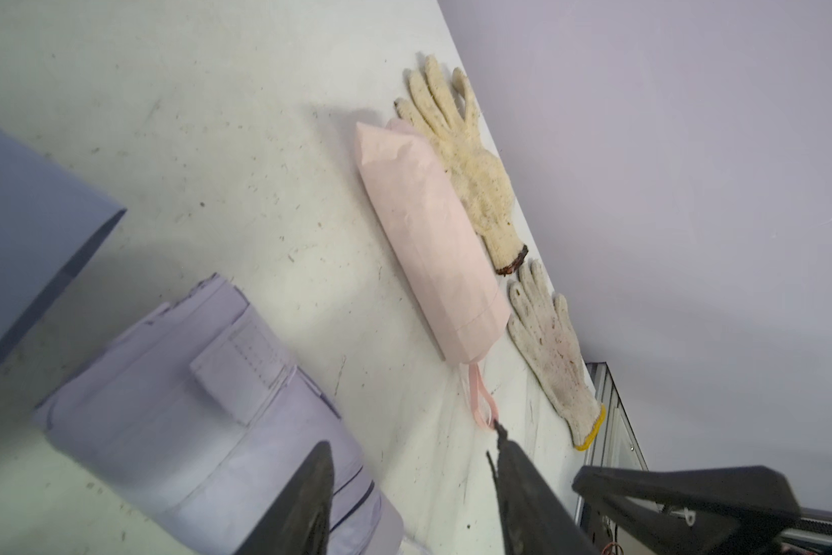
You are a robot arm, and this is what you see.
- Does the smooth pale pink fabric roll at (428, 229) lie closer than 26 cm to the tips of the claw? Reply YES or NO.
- YES
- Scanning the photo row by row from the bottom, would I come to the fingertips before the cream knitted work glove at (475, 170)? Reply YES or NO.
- YES.
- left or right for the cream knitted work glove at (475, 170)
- right
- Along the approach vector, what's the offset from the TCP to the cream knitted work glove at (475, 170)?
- Looks like 30.0 cm.
